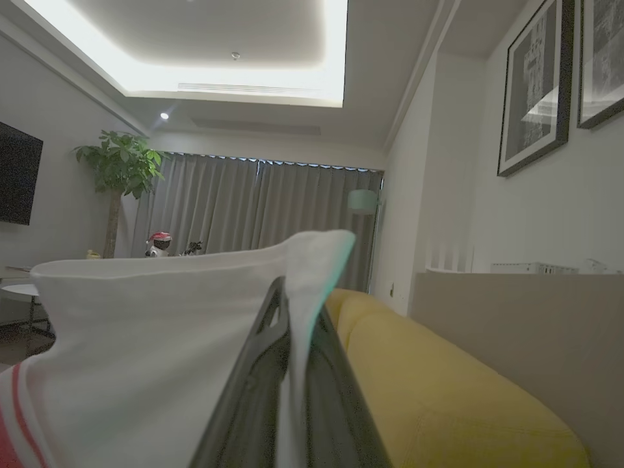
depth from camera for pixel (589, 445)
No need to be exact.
around 0.5 m
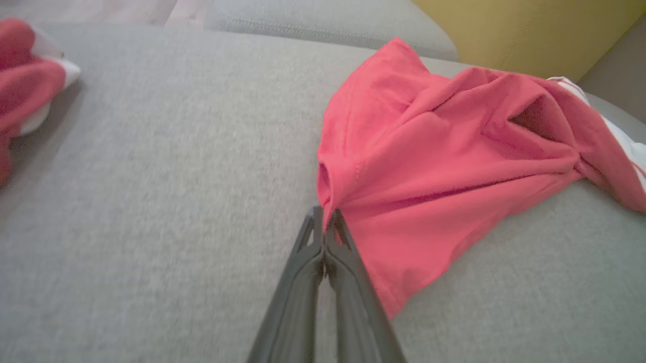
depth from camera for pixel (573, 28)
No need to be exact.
around 0.5 m
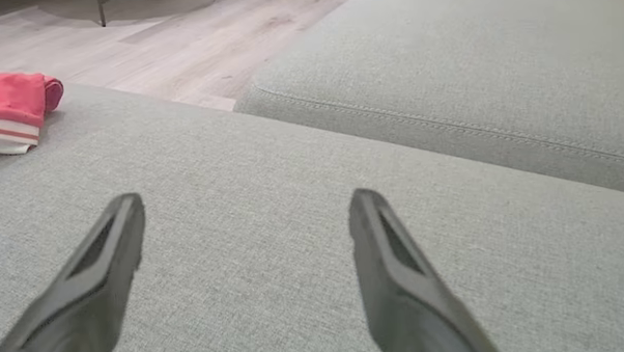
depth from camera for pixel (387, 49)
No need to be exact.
around 0.7 m
